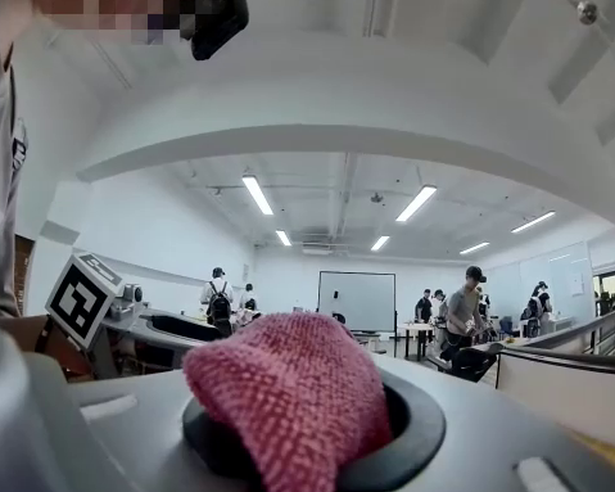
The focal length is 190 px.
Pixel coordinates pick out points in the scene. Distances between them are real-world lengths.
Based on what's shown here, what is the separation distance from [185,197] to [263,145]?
321.0 centimetres

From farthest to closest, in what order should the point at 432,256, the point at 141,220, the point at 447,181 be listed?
the point at 432,256 → the point at 447,181 → the point at 141,220

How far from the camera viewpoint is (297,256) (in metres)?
5.786

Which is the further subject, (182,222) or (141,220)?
(182,222)

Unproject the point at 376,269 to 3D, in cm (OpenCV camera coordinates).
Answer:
(206.4, 67.9, 551.5)

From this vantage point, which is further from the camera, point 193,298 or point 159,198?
point 193,298

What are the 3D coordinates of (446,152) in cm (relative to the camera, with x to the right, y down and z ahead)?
(85.3, -60.3, 98.6)

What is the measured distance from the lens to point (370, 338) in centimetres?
283.8

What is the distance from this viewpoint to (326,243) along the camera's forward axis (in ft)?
18.025

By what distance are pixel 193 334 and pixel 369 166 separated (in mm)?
3738

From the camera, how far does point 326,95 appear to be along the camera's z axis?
1.015 metres

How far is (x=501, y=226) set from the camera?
442.9 centimetres

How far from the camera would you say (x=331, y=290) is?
117.40 inches

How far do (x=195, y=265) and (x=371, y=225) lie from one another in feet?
15.022

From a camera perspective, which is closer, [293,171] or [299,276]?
[293,171]

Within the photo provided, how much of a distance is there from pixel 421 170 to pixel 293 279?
4295 mm

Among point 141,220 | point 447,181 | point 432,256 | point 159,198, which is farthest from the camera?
point 432,256

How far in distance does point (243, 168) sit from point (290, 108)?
272.6 centimetres

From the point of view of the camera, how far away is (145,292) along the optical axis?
2.610m

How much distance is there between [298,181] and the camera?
3761 millimetres

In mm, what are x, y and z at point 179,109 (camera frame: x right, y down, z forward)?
(-925, -978, 1110)

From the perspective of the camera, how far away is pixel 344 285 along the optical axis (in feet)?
9.768

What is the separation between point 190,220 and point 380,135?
393.6cm
